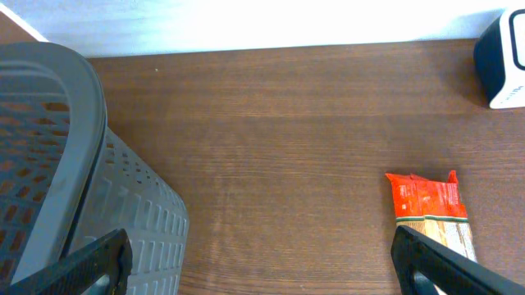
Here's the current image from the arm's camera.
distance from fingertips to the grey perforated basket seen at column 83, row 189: 4.2 in
